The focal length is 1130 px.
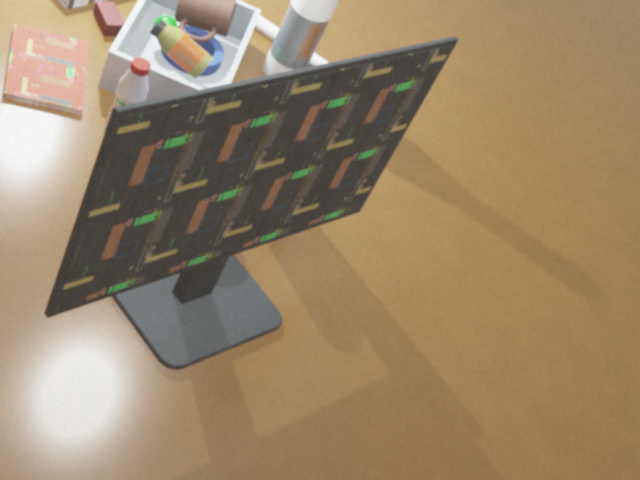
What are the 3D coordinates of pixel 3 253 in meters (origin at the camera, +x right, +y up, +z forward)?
(-0.437, -0.019, 1.560)

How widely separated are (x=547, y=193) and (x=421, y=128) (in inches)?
10.68

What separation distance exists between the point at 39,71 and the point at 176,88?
0.725ft

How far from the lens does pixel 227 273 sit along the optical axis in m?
1.681

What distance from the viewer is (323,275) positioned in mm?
1771

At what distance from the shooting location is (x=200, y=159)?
132.3 centimetres

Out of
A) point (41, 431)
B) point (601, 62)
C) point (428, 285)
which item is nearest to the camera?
point (41, 431)

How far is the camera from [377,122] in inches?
60.77

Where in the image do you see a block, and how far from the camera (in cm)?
(108, 18), 196.9 cm

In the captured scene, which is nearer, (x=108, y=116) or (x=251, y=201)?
(x=251, y=201)

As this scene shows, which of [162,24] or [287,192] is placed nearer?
[287,192]

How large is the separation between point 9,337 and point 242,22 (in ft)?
2.807

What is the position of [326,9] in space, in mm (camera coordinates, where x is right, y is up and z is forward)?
(11, 400, 1964)

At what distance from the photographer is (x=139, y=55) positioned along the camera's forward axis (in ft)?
6.460

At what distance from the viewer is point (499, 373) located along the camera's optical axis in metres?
1.770

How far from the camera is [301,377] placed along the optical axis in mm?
1611

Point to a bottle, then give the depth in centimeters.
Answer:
(181,48), 191.3 centimeters

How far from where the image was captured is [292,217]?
5.242 feet

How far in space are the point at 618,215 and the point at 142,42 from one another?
965 millimetres
